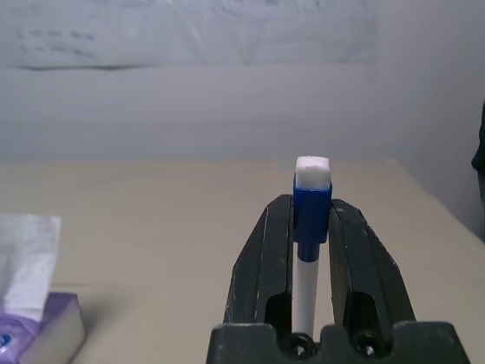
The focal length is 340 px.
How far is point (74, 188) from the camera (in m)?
0.860
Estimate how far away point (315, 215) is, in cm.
13.1
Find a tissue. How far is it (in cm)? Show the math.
Location: (29, 237)
Endpoints: (30, 215), (30, 319)
Span in pixels = 319 - 215 = 104 px
Real span ≈ 9.9 cm
Distance from the camera = focal length * real span / span in pixels = 340 * 9.9 / 104 = 32.4 cm
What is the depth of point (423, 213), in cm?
70.0
